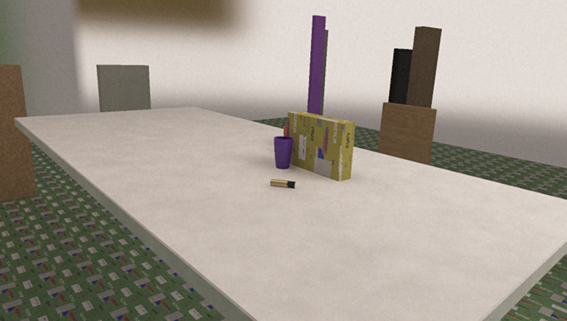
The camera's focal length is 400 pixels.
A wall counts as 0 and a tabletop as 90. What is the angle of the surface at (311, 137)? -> Approximately 0°
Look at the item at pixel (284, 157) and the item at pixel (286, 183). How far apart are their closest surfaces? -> Approximately 11.3 centimeters
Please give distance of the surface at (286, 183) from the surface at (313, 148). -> Approximately 14.1 centimeters
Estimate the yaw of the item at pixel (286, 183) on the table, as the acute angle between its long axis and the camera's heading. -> Approximately 78°
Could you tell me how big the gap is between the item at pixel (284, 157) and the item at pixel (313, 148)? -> Approximately 1.1 centimeters
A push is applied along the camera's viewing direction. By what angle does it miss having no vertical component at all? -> Approximately 15°
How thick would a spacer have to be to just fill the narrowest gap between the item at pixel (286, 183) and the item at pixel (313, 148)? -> Approximately 10.1 centimeters
